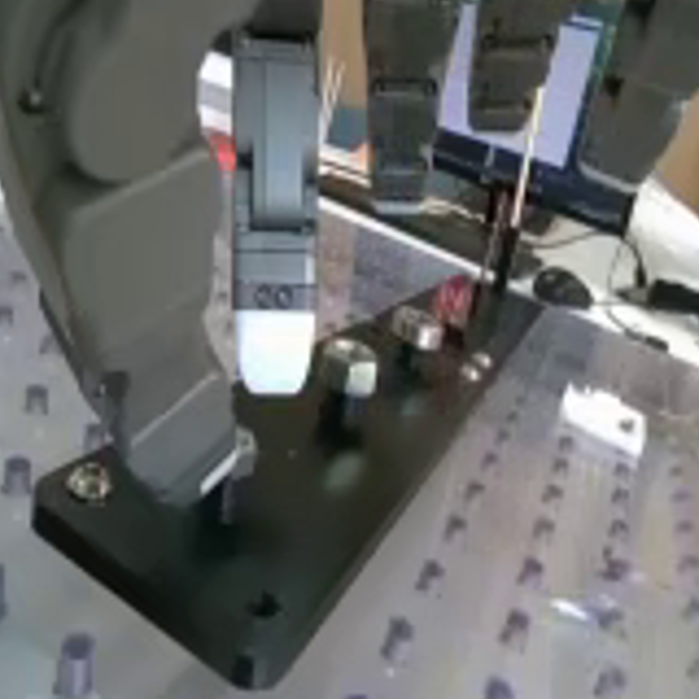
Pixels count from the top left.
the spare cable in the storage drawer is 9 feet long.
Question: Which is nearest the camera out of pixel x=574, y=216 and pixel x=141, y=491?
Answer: Pixel x=141, y=491

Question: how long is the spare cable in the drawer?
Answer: 9 feet

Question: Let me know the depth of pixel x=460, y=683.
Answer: ~13.4 centimetres

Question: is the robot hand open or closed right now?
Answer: it's open

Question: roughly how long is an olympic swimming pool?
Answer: about 50 meters

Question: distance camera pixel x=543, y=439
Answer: ~25.8 centimetres

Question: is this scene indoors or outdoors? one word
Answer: indoors

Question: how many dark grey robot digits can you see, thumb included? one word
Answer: five

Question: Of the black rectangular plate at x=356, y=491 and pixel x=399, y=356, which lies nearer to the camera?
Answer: The black rectangular plate at x=356, y=491

